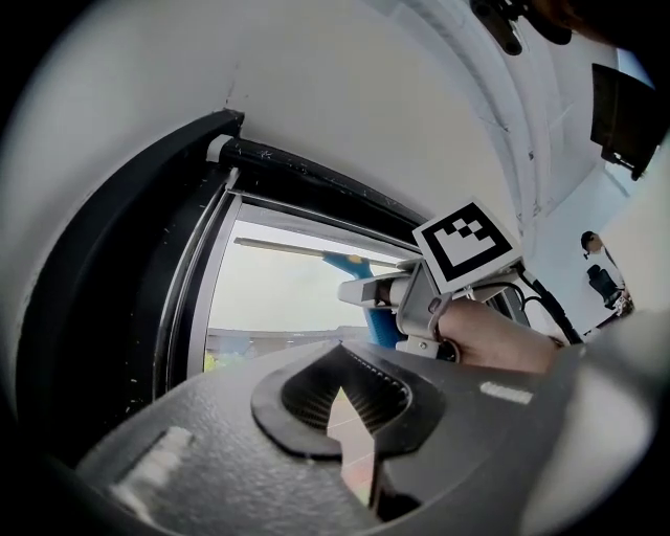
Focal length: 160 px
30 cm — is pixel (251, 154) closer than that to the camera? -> yes
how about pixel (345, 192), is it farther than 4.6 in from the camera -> yes
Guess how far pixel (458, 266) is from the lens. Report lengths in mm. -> About 89 mm from the camera.
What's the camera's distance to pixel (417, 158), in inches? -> I'd estimate 11.1 in.
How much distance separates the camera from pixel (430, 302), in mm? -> It's 97 mm away.
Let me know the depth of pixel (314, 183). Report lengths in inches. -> Pixel (314, 183) sits about 6.9 in away.
